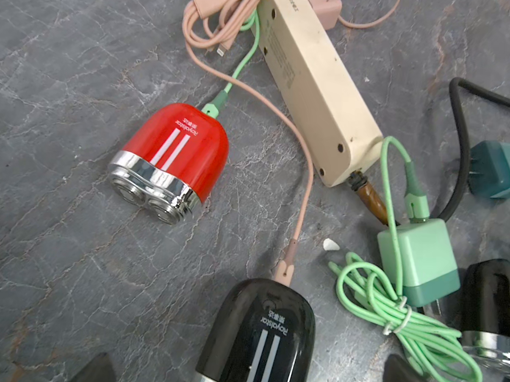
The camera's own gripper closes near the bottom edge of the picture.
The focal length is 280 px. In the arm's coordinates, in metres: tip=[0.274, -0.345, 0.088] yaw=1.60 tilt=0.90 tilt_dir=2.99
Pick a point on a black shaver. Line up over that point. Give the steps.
Black shaver: pixel (256, 346)
Going straight down, the gripper lands at: (233, 363)
Gap right in the picture: about 0.011 m
Gap up in the picture: about 0.007 m
Picture right, in the arm's axes = (cos(yaw), sin(yaw)) = (cos(1.60), sin(1.60)) = (-0.029, 1.000)
Picture up, in the arm's axes = (-sin(yaw), cos(yaw)) = (-1.000, -0.029)
Move = gap right * picture right + gap up * picture up = 0.011 * (-0.029, 1.000) + 0.007 * (-1.000, -0.029) = (-0.007, 0.011) m
Target = tip + move = (0.274, -0.345) + (-0.007, 0.011) = (0.267, -0.334) m
Distance to move = sqrt((-0.007)^2 + 0.011^2) = 0.013 m
Lined up before the move (within 0.02 m)? 0.013 < 0.02, so yes
